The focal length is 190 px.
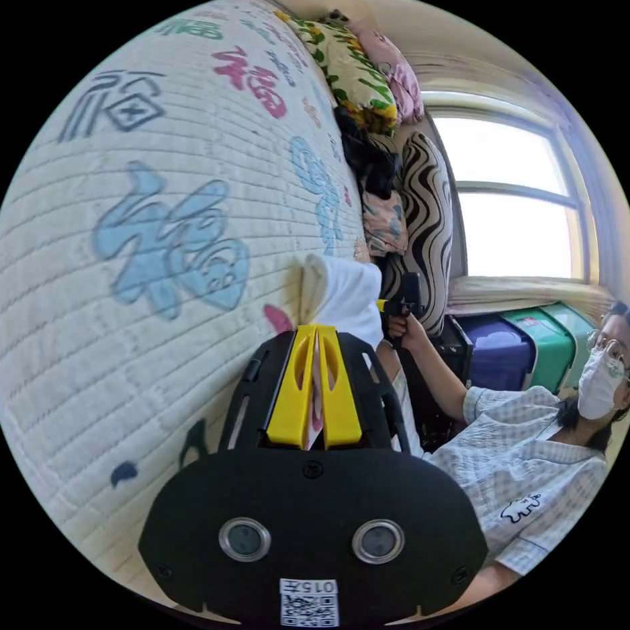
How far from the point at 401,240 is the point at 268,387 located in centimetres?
75.2

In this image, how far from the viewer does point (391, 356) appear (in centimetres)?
55.9

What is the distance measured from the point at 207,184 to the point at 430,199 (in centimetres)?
91.4

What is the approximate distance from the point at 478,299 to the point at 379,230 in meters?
0.96

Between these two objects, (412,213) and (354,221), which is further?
(412,213)

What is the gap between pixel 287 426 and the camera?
2.47 inches

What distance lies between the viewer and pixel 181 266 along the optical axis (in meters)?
0.08

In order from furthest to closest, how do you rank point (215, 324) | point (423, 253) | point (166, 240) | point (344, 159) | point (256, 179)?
1. point (423, 253)
2. point (344, 159)
3. point (256, 179)
4. point (215, 324)
5. point (166, 240)

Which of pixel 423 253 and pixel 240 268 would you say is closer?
pixel 240 268

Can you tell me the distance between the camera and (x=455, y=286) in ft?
3.55

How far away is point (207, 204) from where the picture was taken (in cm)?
9.5

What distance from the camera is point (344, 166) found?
1.360 feet

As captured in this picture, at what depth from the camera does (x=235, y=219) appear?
0.12 m

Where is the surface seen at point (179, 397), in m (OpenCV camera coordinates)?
(-0.068, 0.041, 0.075)

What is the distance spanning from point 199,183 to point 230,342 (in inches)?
4.01

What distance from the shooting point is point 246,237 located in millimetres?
126

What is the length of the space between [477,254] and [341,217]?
5.202ft

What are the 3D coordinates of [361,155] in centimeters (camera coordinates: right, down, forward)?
(15.9, -55.5, 51.0)

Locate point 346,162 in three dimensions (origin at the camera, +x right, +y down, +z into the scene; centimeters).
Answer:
(9.1, -45.2, 45.3)

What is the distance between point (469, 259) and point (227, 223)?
179.1cm

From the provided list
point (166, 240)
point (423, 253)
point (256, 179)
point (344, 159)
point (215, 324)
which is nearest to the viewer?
point (166, 240)

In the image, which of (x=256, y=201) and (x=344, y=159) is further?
(x=344, y=159)

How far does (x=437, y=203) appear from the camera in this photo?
0.66 meters
